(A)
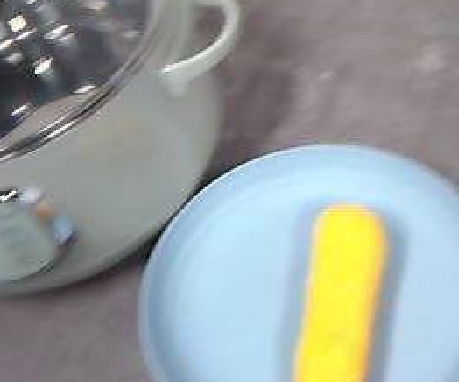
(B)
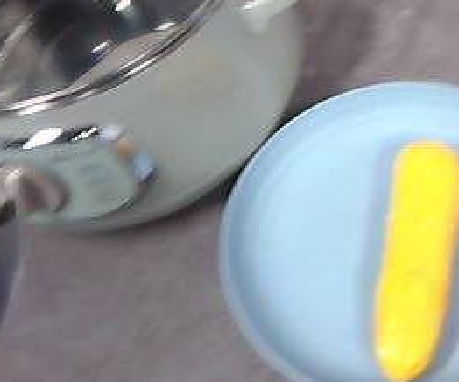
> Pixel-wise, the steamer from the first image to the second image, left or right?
right
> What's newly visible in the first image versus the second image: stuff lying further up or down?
up
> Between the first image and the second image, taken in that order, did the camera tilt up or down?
down
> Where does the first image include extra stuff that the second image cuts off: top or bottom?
top
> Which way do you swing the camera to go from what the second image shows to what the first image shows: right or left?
right
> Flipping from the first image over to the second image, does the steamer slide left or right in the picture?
right
